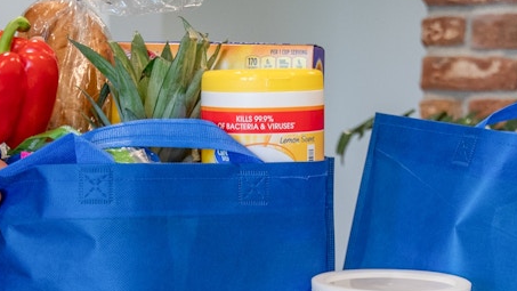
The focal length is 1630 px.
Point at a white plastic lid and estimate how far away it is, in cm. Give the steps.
Position in the image: (392, 285)
Edge pixels: (313, 284), (469, 288)
Size in the image = √((469 - 313)² + (288 - 284)²) = 156 px
True size ≈ 13.3 cm
Depth = focal length × true size / size in the image = 1630 × 13.3 / 156 = 139.0 cm
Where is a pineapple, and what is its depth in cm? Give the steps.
Position in the image: (153, 82)
Edge pixels: (93, 100), (216, 62)
Size in the image = √((216 - 93)² + (100 - 62)²) = 129 px
True size ≈ 11.1 cm
Depth = focal length × true size / size in the image = 1630 × 11.1 / 129 = 140.3 cm
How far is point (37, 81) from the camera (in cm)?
136.4
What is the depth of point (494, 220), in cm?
142.2
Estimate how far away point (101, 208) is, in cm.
130.8
